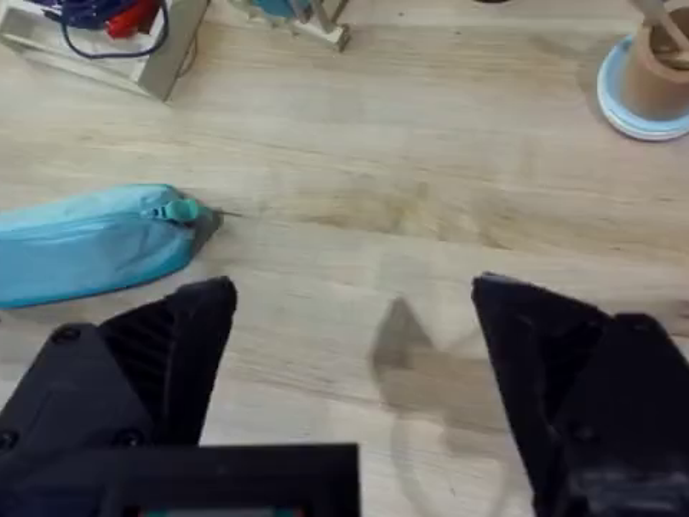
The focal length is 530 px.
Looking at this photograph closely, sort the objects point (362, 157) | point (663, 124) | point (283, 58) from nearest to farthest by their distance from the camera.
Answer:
point (663, 124)
point (362, 157)
point (283, 58)

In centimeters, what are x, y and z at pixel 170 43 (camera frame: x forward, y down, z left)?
(47.3, -19.4, 15.7)

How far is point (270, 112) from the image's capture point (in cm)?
46.5

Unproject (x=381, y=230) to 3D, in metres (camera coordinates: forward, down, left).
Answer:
(0.423, -0.023, -0.030)

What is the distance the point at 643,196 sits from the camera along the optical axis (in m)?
0.38

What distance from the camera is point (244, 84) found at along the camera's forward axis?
1.561 ft

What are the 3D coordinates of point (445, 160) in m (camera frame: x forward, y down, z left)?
(0.419, -0.079, -0.081)

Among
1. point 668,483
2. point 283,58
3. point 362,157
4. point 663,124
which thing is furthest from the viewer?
point 283,58

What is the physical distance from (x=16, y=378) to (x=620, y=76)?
0.56 meters

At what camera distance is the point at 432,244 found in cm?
41.1

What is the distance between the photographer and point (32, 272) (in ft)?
1.41

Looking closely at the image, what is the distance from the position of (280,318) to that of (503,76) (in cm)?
26.6

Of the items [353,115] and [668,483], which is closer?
[668,483]

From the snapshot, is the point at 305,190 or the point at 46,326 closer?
the point at 305,190

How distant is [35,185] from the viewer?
51.5 cm

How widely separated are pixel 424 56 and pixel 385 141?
0.08 metres

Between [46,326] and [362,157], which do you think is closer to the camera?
[362,157]

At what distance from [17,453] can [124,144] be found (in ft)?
1.45

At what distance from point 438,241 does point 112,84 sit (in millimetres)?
348

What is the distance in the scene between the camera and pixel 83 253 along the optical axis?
1.328 feet

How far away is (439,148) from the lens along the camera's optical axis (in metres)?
0.42

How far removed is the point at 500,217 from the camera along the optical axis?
402 millimetres

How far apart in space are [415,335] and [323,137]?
0.18 m
